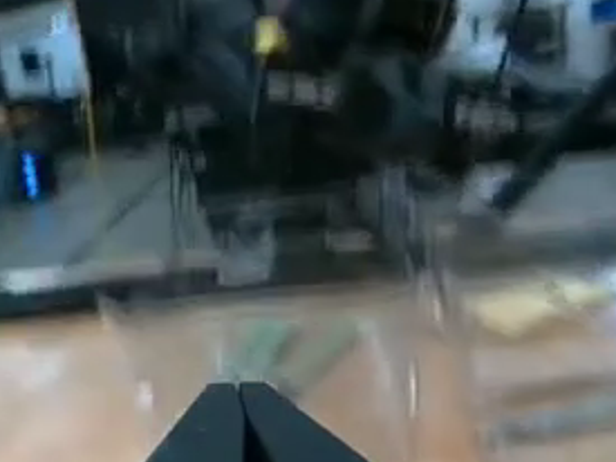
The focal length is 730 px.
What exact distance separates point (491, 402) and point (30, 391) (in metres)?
0.34

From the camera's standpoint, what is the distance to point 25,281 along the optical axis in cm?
77.8

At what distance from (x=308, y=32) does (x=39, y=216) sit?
4908 millimetres

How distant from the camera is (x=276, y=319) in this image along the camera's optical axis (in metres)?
0.65

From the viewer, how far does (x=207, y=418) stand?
0.09m

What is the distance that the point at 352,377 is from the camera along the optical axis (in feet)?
1.69

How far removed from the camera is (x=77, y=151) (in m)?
5.20

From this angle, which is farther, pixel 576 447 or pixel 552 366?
pixel 552 366

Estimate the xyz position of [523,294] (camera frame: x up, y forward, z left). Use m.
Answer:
(-0.053, 0.625, -0.170)

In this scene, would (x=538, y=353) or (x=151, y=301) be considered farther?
(x=151, y=301)

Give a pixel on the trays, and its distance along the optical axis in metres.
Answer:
[361,389], 0.498 metres

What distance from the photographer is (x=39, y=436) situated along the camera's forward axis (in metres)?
0.47

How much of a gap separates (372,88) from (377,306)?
229mm

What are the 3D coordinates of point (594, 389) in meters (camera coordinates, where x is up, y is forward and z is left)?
(-0.096, 0.466, -0.170)

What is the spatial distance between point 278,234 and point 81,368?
225mm

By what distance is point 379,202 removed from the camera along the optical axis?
0.68 metres

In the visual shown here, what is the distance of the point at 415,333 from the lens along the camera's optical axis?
0.58 m
